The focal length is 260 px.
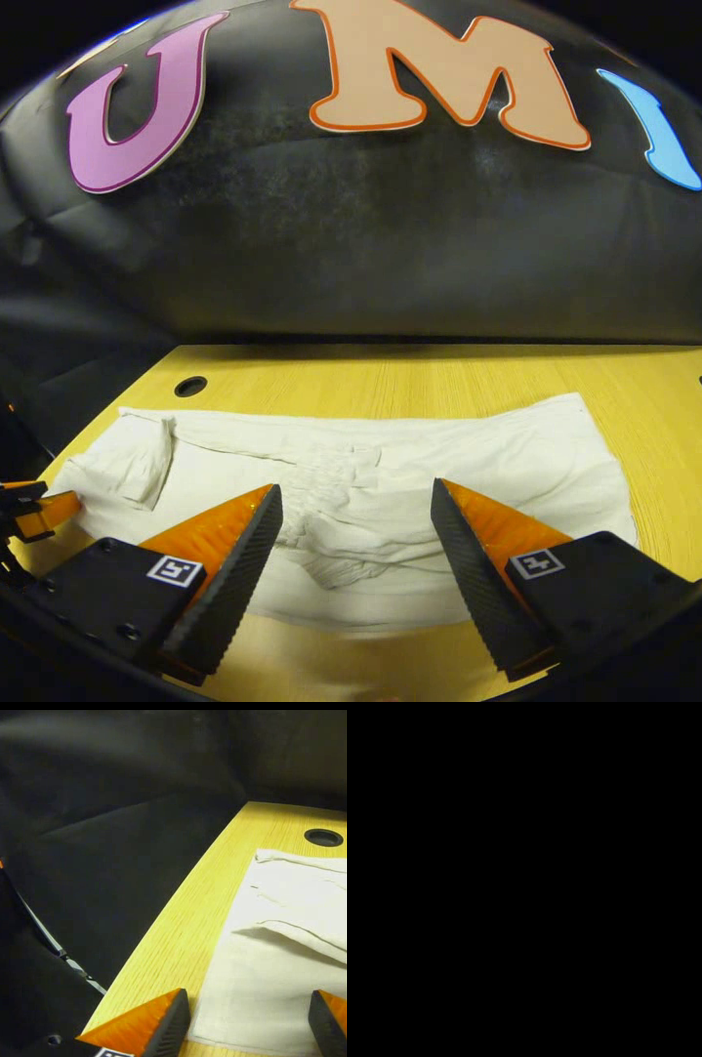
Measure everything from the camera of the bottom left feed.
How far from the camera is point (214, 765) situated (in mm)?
363

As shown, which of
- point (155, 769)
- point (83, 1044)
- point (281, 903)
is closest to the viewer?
point (83, 1044)

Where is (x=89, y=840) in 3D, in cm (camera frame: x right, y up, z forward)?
(-14.2, 7.9, 40.3)

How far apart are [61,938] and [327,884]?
0.508 metres

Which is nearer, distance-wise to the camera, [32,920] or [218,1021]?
[218,1021]

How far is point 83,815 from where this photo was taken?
0.380 metres

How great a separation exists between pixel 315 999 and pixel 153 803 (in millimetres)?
369

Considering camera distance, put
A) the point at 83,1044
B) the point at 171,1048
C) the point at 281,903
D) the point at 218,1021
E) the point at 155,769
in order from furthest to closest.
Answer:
the point at 155,769
the point at 281,903
the point at 218,1021
the point at 171,1048
the point at 83,1044

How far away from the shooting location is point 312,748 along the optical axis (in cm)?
26.6

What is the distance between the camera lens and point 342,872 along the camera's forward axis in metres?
0.213

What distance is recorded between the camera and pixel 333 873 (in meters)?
0.216

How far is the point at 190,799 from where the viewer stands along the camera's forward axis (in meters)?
0.398

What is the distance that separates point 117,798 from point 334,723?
1.073 feet

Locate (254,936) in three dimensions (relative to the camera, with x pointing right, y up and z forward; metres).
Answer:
(0.058, -0.044, 0.178)

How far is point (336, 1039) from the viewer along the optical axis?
0.238ft

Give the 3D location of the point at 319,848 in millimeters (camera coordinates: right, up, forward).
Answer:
(174, 52, 273)

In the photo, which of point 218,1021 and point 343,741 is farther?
point 343,741

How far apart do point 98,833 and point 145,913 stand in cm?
20.0

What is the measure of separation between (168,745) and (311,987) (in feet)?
1.256

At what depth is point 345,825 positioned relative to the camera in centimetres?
31.1

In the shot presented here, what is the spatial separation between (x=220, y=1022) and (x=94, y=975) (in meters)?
0.535

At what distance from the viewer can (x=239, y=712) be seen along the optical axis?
0.884 feet

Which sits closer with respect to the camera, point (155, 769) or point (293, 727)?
point (293, 727)
